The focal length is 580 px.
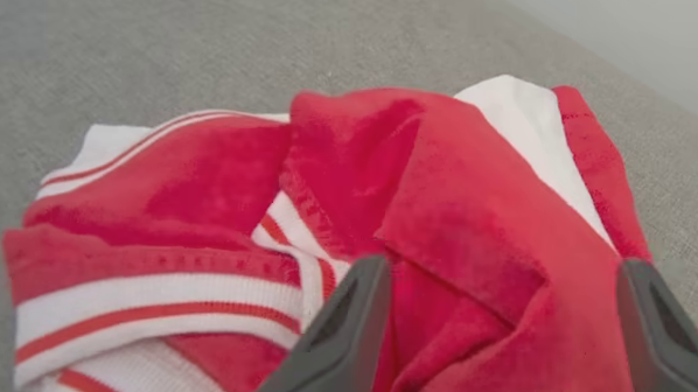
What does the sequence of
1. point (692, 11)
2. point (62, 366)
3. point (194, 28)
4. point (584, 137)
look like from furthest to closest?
point (692, 11) → point (194, 28) → point (584, 137) → point (62, 366)

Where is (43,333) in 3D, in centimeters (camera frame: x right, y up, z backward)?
(-6.2, -2.8, -13.7)

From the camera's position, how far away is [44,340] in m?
0.137

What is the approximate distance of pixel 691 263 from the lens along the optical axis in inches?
8.96

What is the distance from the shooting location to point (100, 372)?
0.134 m

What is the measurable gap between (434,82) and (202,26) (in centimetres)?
11.9

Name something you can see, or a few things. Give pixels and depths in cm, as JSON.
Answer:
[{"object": "garment", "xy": [449, 267], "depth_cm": 12.0}]

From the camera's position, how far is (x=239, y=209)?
0.165 m

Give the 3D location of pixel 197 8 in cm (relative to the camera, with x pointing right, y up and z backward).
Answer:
(-7.6, 9.7, -32.1)

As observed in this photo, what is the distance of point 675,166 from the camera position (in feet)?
0.909

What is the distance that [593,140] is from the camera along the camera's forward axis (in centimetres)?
23.8

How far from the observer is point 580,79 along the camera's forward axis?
32.7 centimetres

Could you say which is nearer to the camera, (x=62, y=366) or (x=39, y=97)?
(x=62, y=366)

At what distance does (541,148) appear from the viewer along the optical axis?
19.1cm

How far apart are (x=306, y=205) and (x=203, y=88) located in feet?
0.458

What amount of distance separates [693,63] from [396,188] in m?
0.494

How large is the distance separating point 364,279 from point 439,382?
0.028 meters

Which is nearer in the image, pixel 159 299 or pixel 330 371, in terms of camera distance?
pixel 330 371
